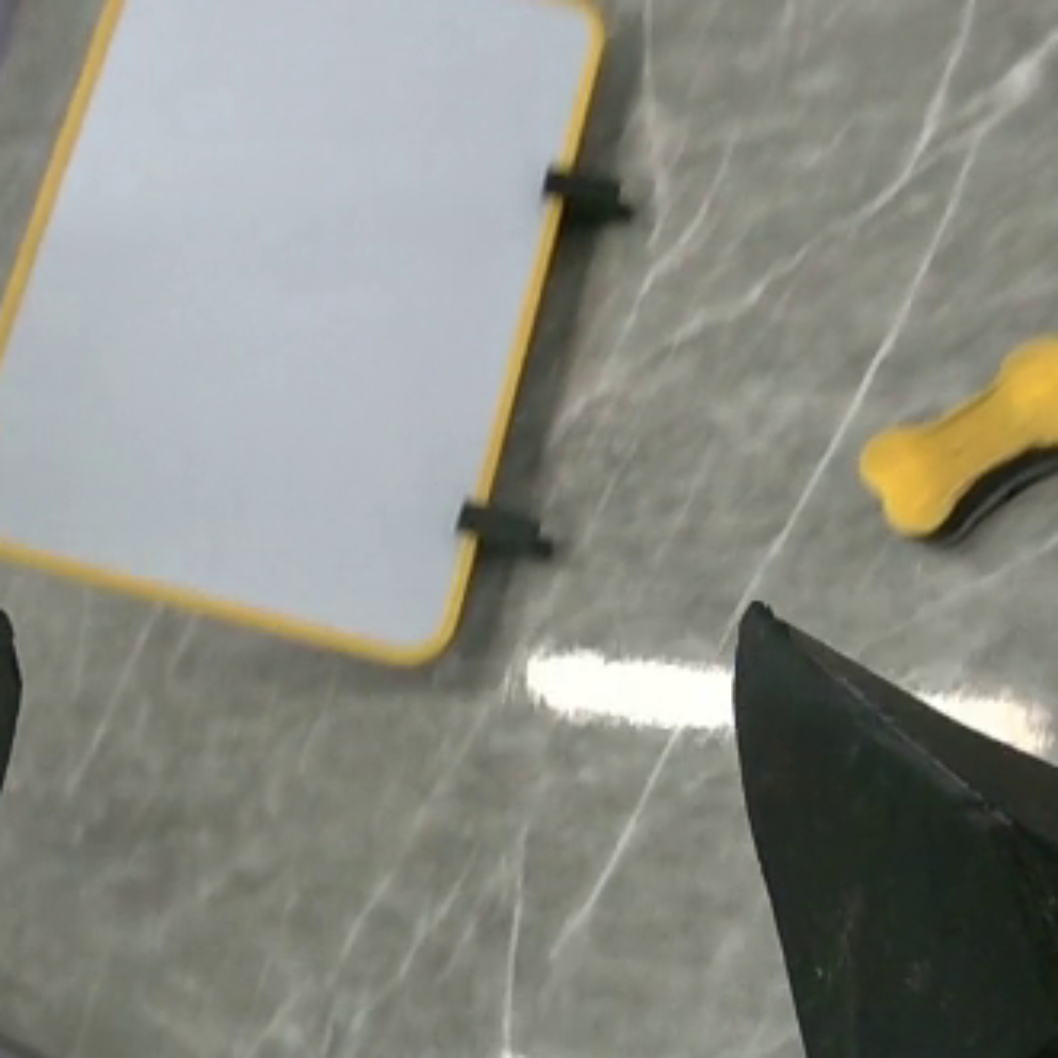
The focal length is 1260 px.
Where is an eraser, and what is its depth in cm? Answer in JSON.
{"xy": [989, 439], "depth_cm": 39.0}
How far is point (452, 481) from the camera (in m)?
0.502
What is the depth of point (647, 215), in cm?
52.5
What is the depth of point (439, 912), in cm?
48.0
